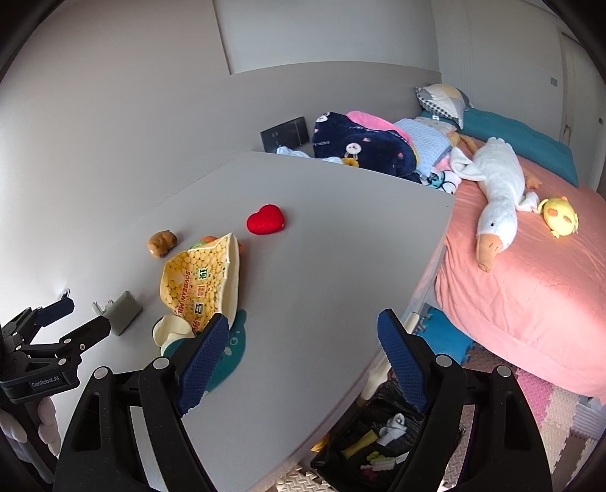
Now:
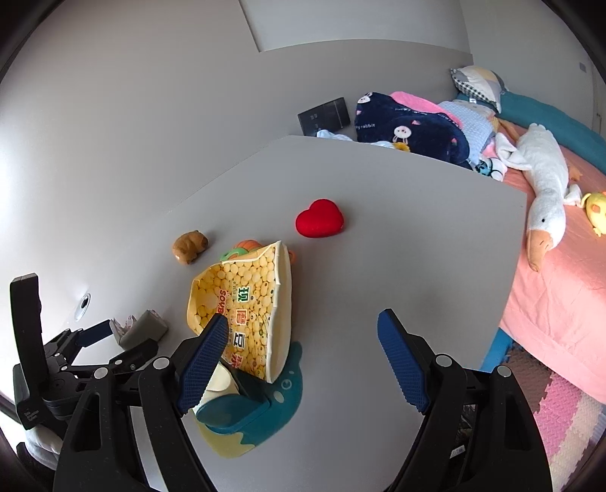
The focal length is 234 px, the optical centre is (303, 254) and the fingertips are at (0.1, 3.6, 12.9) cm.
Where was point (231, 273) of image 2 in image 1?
[195, 258]
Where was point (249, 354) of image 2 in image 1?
[206, 318]
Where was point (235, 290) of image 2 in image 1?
[197, 271]
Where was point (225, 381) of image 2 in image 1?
[185, 328]
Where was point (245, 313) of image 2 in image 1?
[204, 287]
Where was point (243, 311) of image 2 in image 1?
[203, 286]
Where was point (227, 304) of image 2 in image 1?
[191, 281]
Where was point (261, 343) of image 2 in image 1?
[214, 306]
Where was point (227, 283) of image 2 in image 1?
[191, 266]
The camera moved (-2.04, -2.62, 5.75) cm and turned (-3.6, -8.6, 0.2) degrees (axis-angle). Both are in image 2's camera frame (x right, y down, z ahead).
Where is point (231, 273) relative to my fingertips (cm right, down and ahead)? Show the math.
Match in image 1: (195, 258)
Lens distortion: small
With the camera's turn undone = (195, 258) rotated by (3.6, 8.6, -0.2) degrees = (235, 244)
Parallax in y = 244 - 273 = -29 px
Pixels from centre = 244 - 254 = -10 px
Depth = (focal length * move down - pixels from centre * move ahead) / parallax = (234 * (-2.62) - (-10) * 5.75) / (-29) = (-613.08 - (-57.5)) / (-29) = -555.58 / (-29) = 19.2 cm
Right of the camera ≈ -6.1 cm
Down from the camera ≈ 1.6 cm
Offset = (right, down, depth) - fingertips = (-6.1, 1.6, 19.2) - (0.1, 3.6, 12.9) = (-6.2, -2.0, 6.3) cm
Is that point where the fingertips would close? no
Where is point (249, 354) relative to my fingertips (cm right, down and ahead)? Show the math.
Match in image 1: (206, 318)
Lens distortion: small
With the camera's turn undone = (206, 318) rotated by (3.6, 8.6, -0.2) degrees = (246, 300)
Parallax in y = 300 - 354 = -54 px
Pixels from centre = 300 - 254 = 46 px
Depth = (focal length * move down - pixels from centre * move ahead) / parallax = (234 * (-2.62) - 46 * 5.75) / (-54) = (-613.08 - 264.5) / (-54) = -877.58 / (-54) = 16.3 cm
Right of the camera ≈ -4.0 cm
Down from the camera ≈ 7.6 cm
Offset = (right, down, depth) - fingertips = (-4.0, 7.6, 16.3) - (0.1, 3.6, 12.9) = (-4.1, 4.0, 3.4) cm
Is that point where the fingertips would close? no
